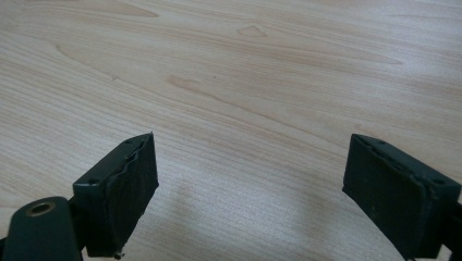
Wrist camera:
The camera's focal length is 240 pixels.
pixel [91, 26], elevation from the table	0 millimeters
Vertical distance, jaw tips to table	17 millimeters
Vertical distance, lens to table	121 millimeters
